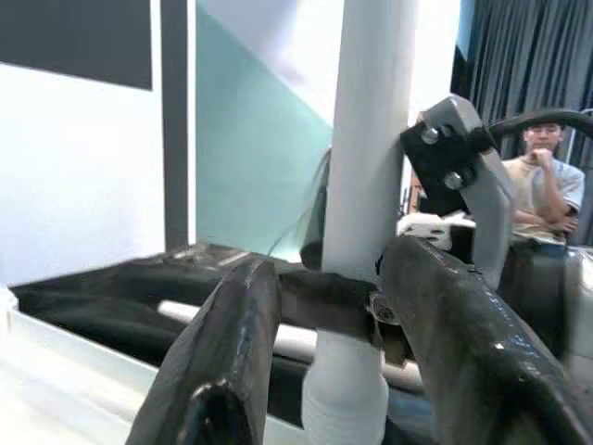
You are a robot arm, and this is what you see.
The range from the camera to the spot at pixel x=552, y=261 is 168 millimeters.
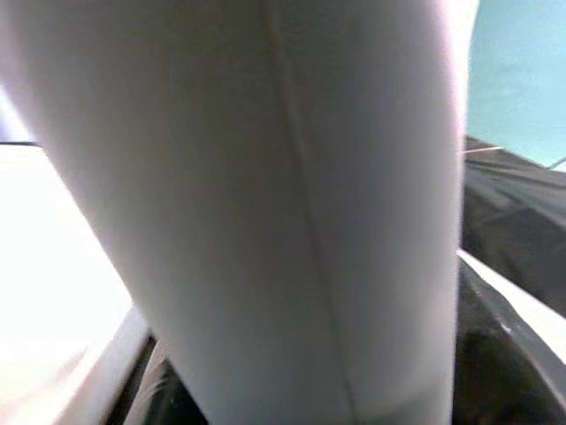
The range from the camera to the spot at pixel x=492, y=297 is 64 millimeters.
